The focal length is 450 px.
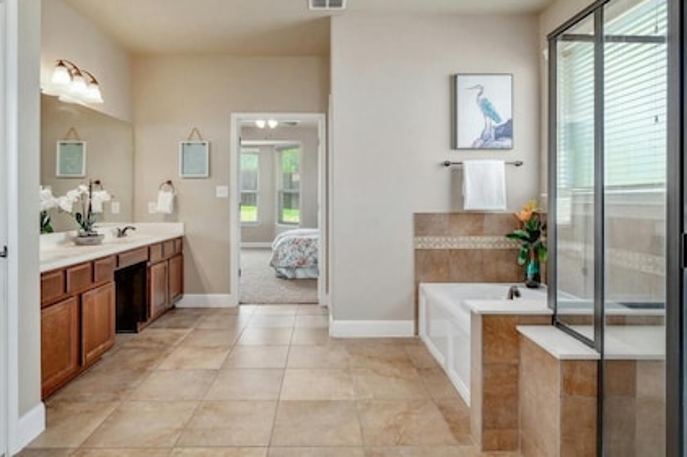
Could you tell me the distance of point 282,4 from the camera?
341 cm

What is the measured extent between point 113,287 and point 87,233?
57cm

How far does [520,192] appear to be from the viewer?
12.8ft

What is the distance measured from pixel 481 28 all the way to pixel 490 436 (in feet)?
10.3

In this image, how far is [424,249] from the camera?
152 inches

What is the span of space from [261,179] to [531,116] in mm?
7042

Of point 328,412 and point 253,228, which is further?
point 253,228

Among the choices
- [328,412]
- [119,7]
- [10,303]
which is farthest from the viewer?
[119,7]

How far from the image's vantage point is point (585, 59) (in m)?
1.89

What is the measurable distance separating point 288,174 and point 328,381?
7398mm

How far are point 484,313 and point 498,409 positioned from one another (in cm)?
47

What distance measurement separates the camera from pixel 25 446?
212 centimetres

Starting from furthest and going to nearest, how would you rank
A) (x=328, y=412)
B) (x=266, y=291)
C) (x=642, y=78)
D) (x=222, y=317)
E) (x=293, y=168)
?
(x=293, y=168) > (x=266, y=291) > (x=222, y=317) > (x=328, y=412) > (x=642, y=78)

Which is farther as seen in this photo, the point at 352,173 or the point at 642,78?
the point at 352,173

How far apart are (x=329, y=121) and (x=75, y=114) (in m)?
2.28

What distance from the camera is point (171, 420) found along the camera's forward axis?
241 centimetres

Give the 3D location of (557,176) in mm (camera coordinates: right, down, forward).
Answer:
(999, -248, 2139)

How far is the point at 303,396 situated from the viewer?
273 centimetres

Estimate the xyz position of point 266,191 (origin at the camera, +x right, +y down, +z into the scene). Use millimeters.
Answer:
(-1744, -853, 9997)

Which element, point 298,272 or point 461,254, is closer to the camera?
point 461,254

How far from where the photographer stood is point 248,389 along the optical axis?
2.81m

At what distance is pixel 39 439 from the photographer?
2188 millimetres

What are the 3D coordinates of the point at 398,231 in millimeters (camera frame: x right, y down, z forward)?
(457, 20, 3856)
